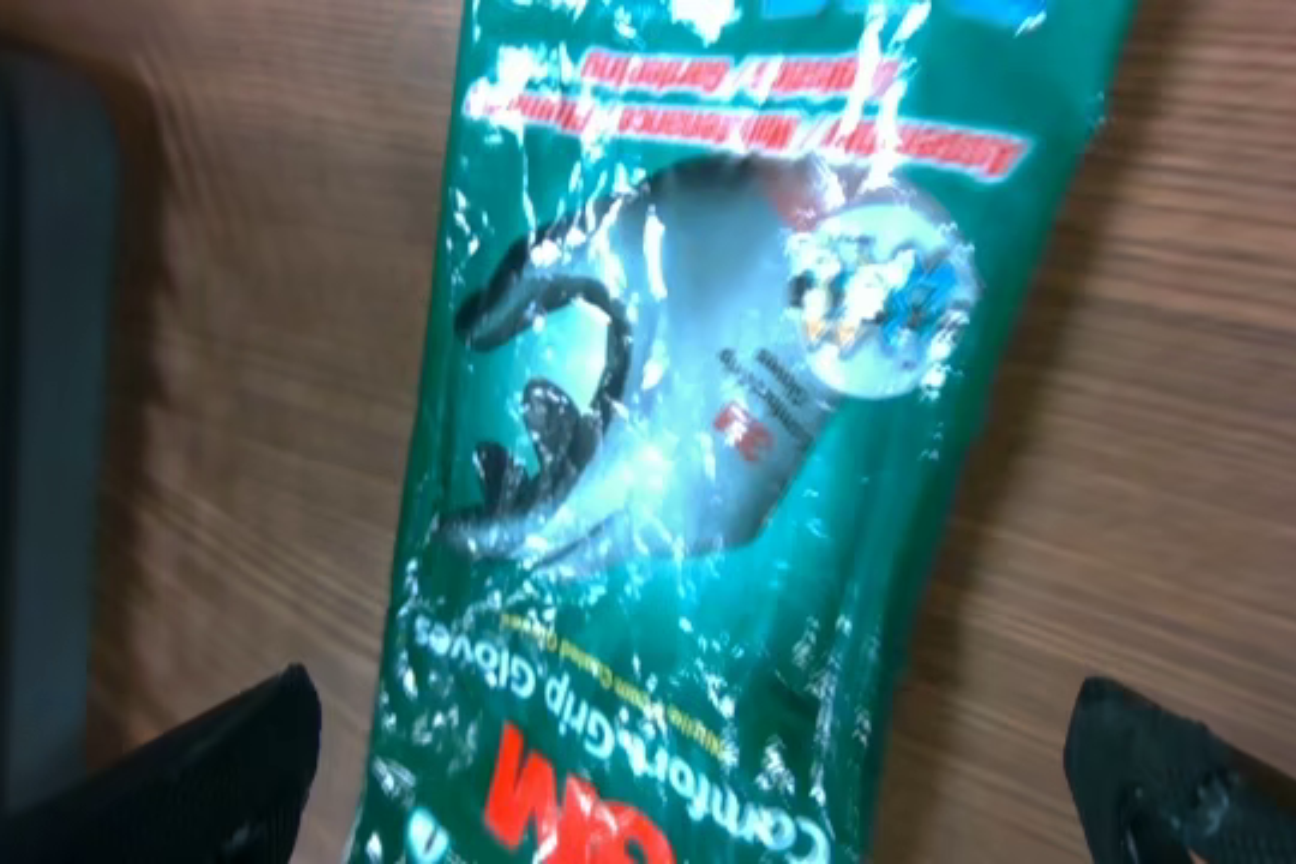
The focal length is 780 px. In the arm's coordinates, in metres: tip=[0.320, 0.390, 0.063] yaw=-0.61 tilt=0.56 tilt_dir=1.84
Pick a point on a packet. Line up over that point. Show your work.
Packet: at (757, 176)
Going straight down, the gripper lands at: (824, 594)
Offset right in the image ~ -0.014 m
Offset up in the image ~ 0.078 m
Image right, in the arm's axes = (cos(yaw), sin(yaw)) = (cos(-0.61), sin(-0.61)) = (0.820, -0.573)
Image up, in the arm's axes = (-sin(yaw), cos(yaw)) = (0.573, 0.820)
Move = offset right * image right + offset up * image up = -0.014 * (0.820, -0.573) + 0.078 * (0.573, 0.820) = (0.033, 0.072) m
New position = tip + move = (0.320, 0.390) + (0.033, 0.072) = (0.353, 0.462) m
Distance to move = sqrt(0.033**2 + 0.072**2) = 0.079 m
Lined up before moving (within 0.02 m)? 0.079 >= 0.02, so no
